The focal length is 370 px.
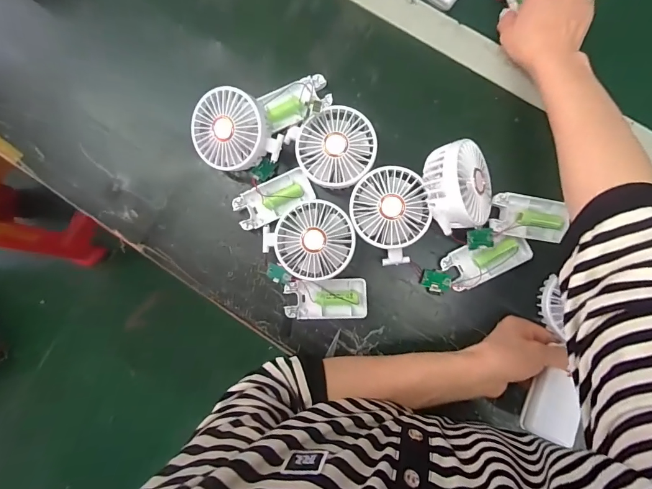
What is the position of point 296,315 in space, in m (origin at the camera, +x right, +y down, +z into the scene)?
(-0.034, 0.082, 0.424)

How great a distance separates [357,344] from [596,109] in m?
0.327

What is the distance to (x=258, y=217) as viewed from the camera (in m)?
0.440

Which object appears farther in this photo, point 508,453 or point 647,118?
point 647,118

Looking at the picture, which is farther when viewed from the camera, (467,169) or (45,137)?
(45,137)

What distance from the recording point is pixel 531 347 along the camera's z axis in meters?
0.346

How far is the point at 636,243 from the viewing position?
252 mm

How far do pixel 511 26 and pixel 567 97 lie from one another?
0.416 ft

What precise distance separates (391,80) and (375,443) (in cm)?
38.2

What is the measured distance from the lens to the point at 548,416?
1.171 ft

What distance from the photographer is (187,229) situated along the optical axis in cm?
45.9

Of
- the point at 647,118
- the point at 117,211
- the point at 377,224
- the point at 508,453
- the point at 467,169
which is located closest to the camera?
the point at 508,453

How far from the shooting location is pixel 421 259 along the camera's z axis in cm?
42.2

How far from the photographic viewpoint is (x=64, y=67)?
0.489 metres

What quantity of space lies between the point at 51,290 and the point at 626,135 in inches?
60.20

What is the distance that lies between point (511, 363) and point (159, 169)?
0.450 metres

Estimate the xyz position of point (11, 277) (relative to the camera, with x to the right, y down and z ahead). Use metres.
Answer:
(-1.043, 0.108, 1.212)

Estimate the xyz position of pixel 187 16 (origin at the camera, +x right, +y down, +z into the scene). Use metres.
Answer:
(-0.176, -0.290, 0.465)

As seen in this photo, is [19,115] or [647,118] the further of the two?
[647,118]

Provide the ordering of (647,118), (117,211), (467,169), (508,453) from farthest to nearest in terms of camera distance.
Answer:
1. (647,118)
2. (117,211)
3. (467,169)
4. (508,453)

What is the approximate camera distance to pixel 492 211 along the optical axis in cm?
39.8

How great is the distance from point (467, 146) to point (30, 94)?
559 mm

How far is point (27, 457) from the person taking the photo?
1264 mm
